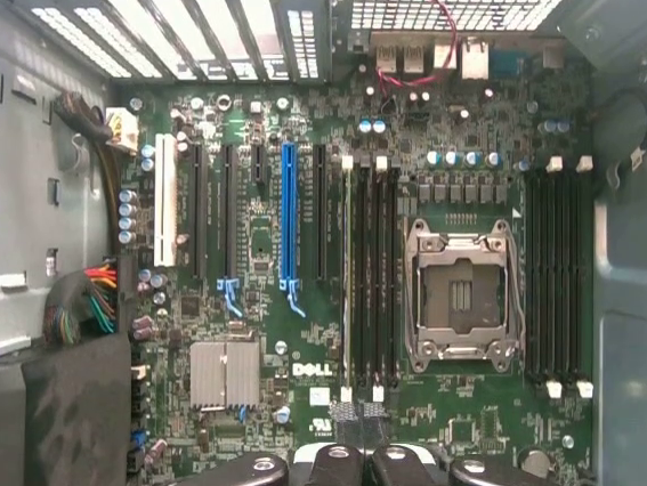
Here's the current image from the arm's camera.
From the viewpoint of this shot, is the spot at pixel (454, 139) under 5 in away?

no

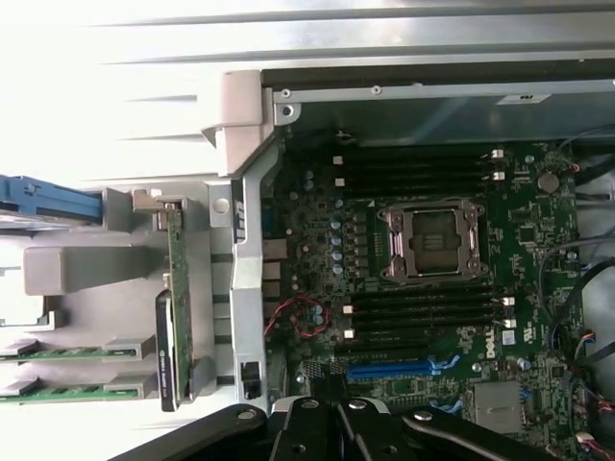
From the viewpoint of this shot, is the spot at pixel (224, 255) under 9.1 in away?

no

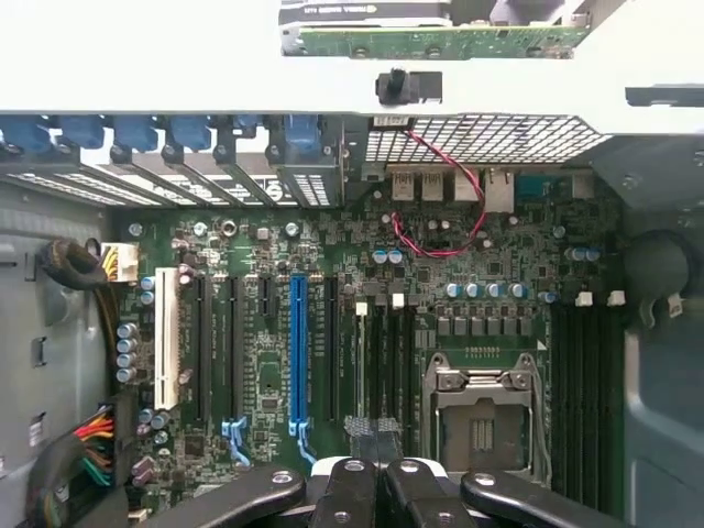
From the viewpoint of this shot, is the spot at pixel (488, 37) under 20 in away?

yes

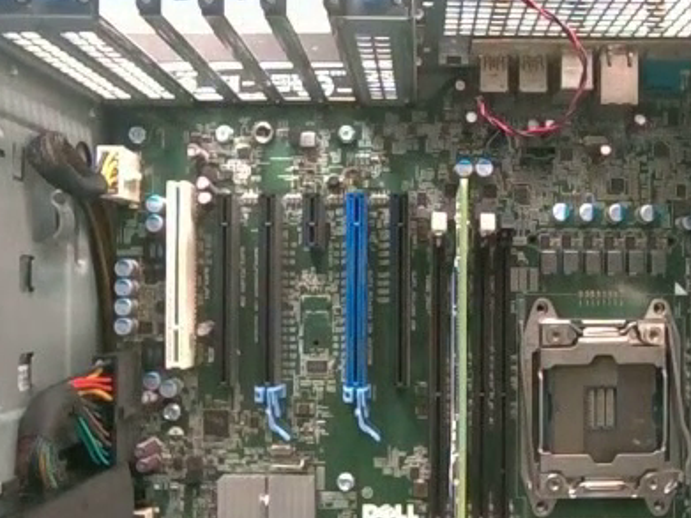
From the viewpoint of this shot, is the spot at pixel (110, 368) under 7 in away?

no

